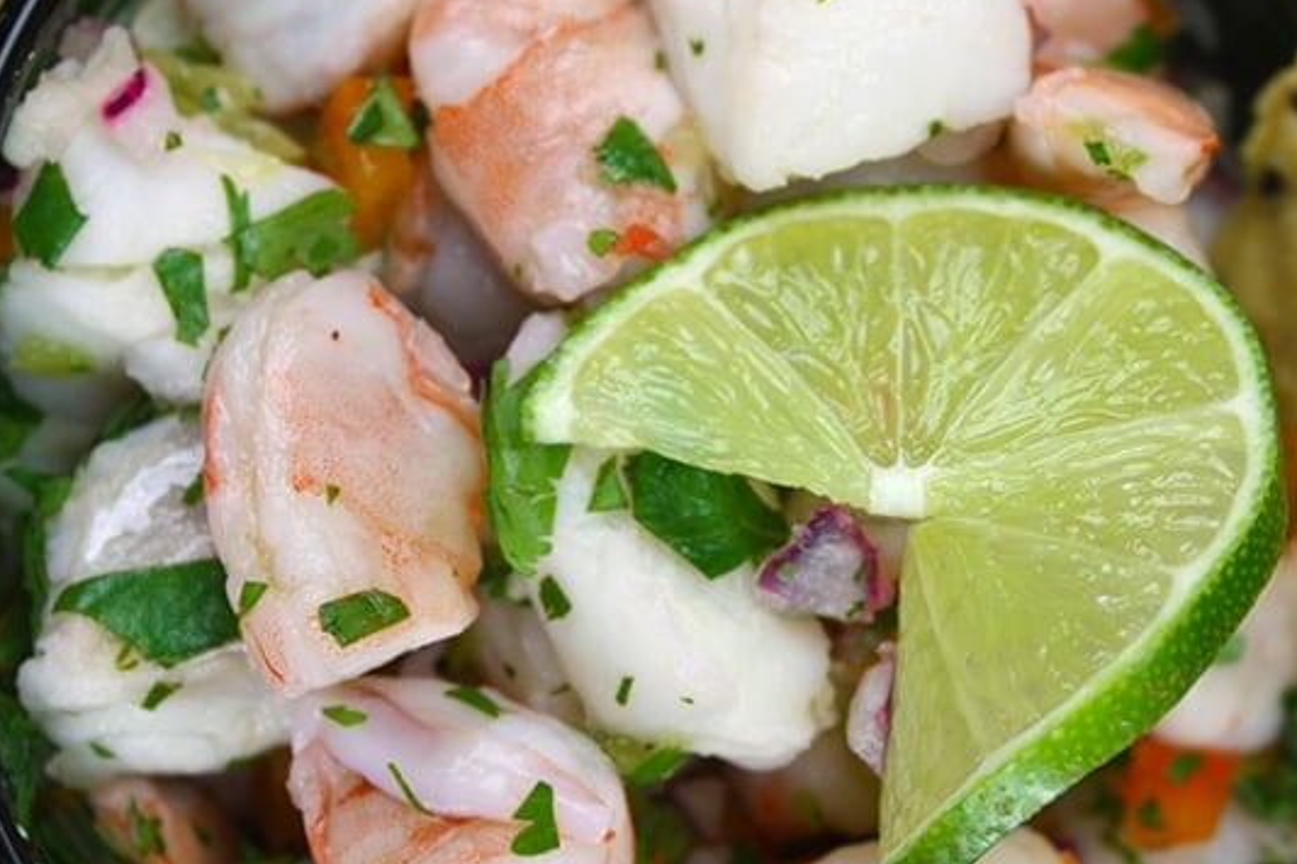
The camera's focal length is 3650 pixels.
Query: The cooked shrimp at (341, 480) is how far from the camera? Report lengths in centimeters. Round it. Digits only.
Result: 24
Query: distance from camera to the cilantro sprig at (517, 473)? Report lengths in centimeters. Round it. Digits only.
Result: 24
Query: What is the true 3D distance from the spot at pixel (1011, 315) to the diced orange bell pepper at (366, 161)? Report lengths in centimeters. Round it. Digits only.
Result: 5
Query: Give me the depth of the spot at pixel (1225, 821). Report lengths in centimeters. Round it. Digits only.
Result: 28
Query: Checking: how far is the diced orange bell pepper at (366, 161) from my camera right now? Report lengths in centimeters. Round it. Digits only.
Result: 25
